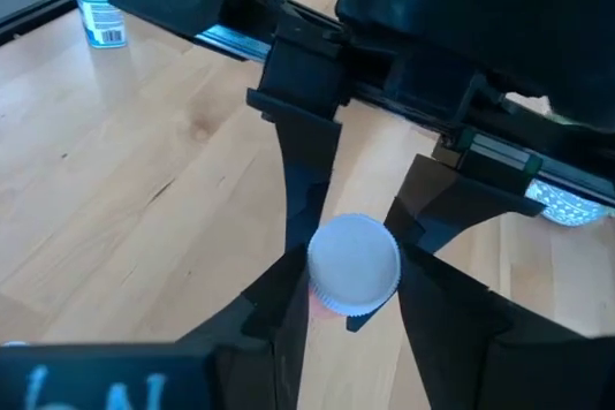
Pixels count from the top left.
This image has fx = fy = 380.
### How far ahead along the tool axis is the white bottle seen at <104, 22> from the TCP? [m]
approx. 0.332 meters

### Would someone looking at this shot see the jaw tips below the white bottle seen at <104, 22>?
yes

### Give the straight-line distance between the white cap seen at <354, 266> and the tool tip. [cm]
approx. 1.1 centimeters

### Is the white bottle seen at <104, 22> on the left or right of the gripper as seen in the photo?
left

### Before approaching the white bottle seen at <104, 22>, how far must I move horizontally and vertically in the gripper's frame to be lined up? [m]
0.238 meters left, 0.095 meters up

